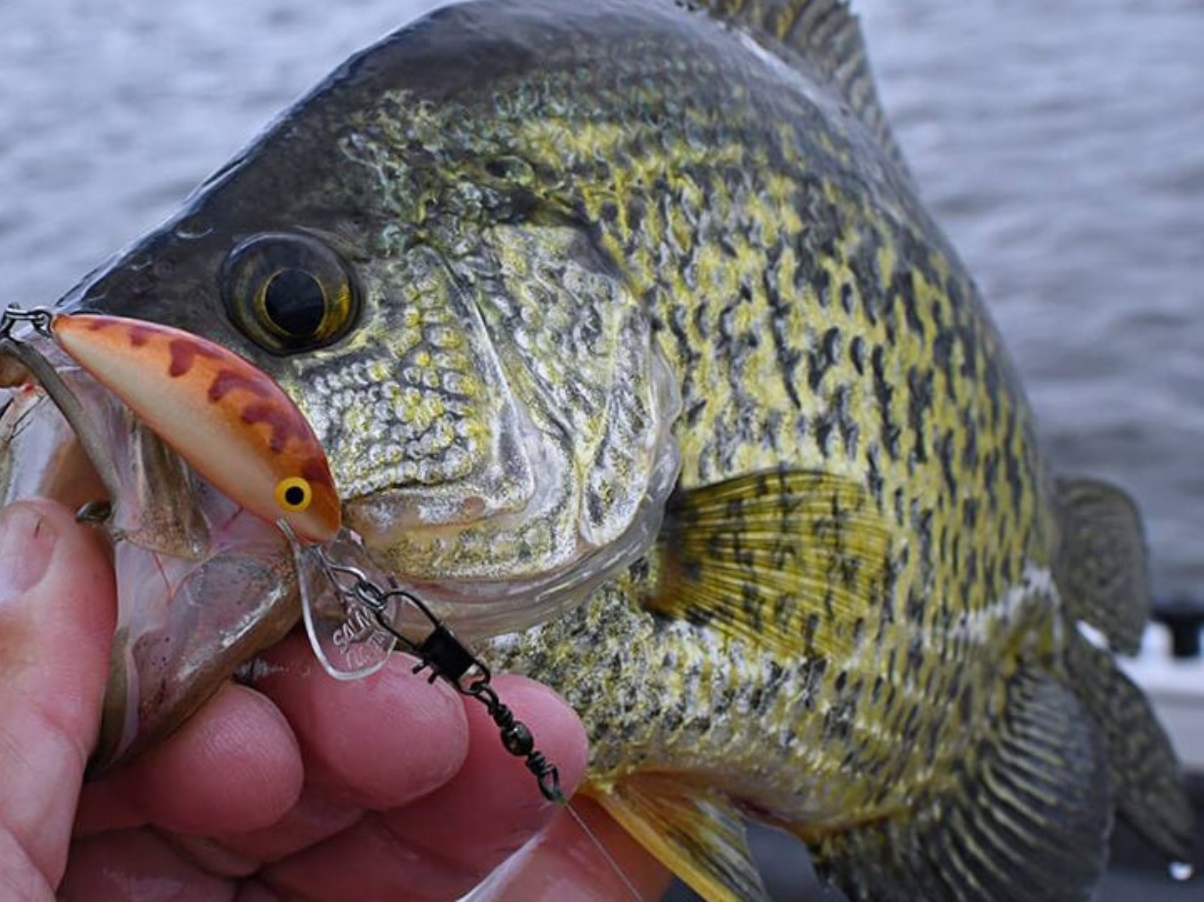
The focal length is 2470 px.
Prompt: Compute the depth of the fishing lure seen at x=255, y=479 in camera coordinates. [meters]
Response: Somewhere near 0.277 m.

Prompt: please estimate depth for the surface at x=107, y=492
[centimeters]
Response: It's 28.8 cm away.

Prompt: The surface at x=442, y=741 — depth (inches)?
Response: Its depth is about 12.2 in.

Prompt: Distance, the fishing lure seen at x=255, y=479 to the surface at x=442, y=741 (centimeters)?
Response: Just about 5.1 cm.

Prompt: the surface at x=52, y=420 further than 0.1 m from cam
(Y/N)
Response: Y

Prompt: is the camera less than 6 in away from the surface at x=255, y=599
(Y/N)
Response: N

